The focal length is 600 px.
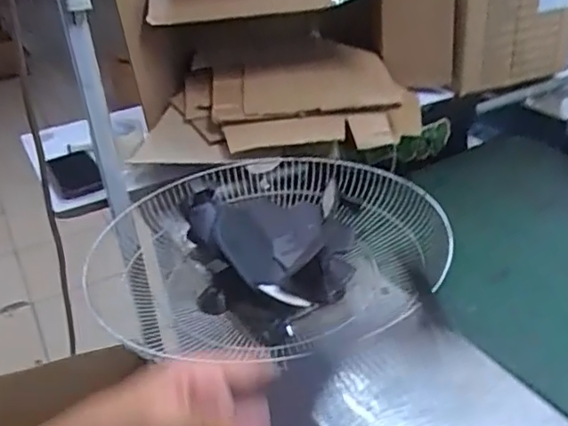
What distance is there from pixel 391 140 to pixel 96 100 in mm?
485

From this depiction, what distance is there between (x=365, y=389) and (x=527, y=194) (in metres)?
0.565

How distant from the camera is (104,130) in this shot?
1028mm

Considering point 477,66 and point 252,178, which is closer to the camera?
point 252,178

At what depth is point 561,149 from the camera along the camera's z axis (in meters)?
1.115

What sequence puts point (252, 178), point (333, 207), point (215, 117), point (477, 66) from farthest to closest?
1. point (477, 66)
2. point (215, 117)
3. point (252, 178)
4. point (333, 207)

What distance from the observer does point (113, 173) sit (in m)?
1.014

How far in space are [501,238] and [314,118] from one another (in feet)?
1.192

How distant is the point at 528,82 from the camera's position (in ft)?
4.110

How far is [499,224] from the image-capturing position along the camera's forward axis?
0.916 metres

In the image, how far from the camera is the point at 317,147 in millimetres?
987

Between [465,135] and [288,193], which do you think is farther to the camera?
[465,135]

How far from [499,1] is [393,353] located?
775mm

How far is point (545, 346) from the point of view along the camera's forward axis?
0.734 m

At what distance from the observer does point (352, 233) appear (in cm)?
81.6

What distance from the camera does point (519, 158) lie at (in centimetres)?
115.3

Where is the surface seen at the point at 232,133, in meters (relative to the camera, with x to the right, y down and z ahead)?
(-0.092, -0.143, 1.081)

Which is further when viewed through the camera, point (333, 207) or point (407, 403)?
point (333, 207)

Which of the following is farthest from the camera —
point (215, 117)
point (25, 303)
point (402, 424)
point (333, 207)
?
point (25, 303)

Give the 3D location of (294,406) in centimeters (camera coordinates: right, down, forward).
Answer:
(1.1, 20.8, 64.4)

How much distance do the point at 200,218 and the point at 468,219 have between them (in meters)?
0.398

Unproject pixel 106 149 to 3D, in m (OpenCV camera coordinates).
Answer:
(-0.303, -0.109, 1.026)

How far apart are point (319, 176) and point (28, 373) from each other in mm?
504
